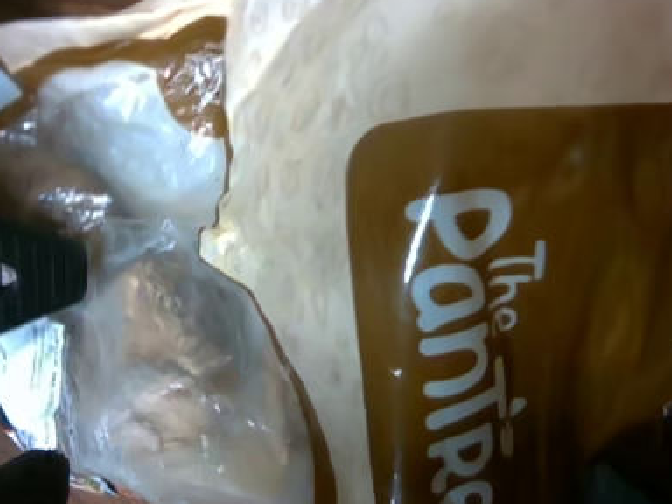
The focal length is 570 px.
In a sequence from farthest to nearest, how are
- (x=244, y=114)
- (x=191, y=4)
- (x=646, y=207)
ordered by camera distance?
(x=191, y=4)
(x=244, y=114)
(x=646, y=207)

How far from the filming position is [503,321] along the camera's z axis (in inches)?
3.13

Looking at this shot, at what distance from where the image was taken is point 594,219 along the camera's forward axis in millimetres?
78

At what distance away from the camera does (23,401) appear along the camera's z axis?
0.14 meters

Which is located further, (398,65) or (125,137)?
(125,137)

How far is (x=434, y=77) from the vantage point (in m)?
0.08

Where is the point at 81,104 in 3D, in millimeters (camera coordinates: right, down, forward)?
(-55, -32, 122)

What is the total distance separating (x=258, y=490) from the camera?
4.10 inches

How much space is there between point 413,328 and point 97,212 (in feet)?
0.27

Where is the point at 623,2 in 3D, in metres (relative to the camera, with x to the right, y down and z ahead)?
(0.038, -0.033, 0.076)

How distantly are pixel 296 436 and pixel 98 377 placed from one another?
5.7 centimetres

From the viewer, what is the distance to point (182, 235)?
11.6 cm

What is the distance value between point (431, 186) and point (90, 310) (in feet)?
0.30

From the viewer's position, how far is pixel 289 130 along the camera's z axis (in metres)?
0.09

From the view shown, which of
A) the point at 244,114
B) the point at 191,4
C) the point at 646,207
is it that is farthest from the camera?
the point at 191,4

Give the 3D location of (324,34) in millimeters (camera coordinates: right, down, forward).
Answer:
(-2, -34, 90)

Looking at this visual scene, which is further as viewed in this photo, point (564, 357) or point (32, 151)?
point (32, 151)

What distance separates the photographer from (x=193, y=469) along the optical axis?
0.371 feet

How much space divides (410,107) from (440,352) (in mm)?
35

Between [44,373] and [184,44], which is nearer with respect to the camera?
[184,44]

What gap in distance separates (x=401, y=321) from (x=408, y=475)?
0.076ft

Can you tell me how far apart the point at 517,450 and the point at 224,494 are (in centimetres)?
5.7

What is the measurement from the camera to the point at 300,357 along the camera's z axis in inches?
3.66
